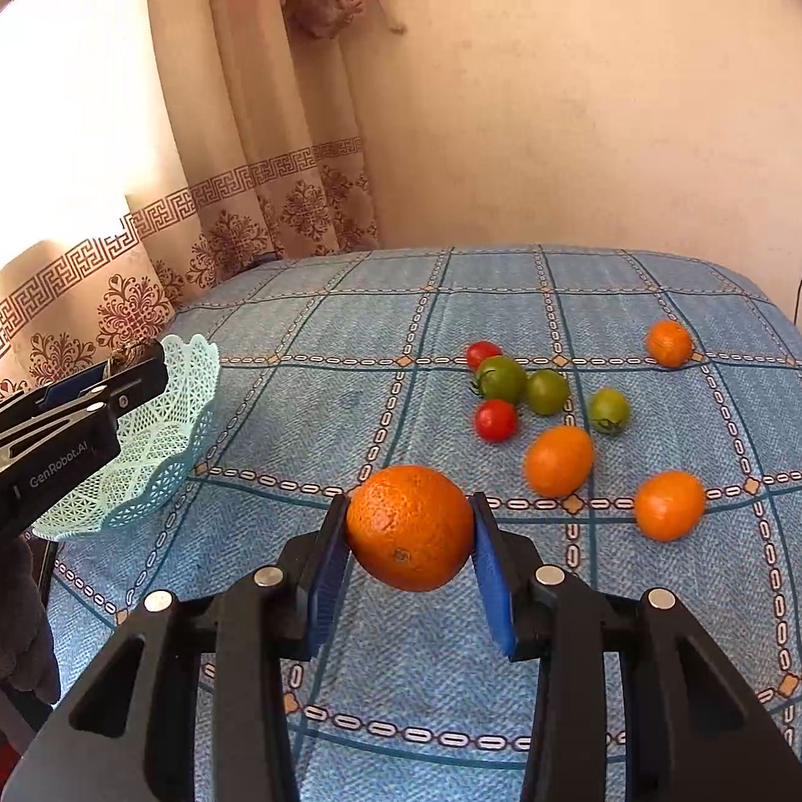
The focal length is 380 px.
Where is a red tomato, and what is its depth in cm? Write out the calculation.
Pixel: (496, 416)
Opposite edges: (495, 399), (495, 442)
Apparent size = 442 - 399 = 43 px
Real size: about 2.6 cm
Depth = focal length * real size / apparent size = 380 * 2.6 / 43 = 23.0 cm
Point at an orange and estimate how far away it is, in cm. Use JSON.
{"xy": [411, 522], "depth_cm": 9.6}
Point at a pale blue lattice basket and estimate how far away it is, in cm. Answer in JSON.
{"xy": [164, 435], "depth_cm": 27.9}
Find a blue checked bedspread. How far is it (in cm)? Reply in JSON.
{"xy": [345, 380], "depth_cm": 30.4}
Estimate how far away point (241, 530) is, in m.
0.21
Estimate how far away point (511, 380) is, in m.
0.24
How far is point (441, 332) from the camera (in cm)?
32.8
